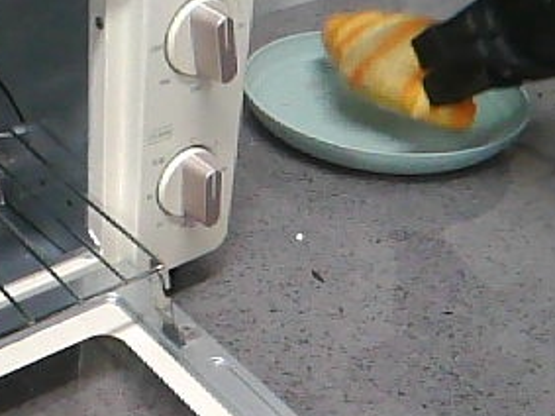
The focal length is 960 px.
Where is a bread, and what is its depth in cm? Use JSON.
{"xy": [369, 42], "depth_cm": 63.0}
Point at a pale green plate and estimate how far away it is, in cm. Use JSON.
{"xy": [301, 101], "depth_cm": 67.6}
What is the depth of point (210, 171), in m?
0.43
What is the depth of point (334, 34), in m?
0.66
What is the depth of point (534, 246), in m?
0.55
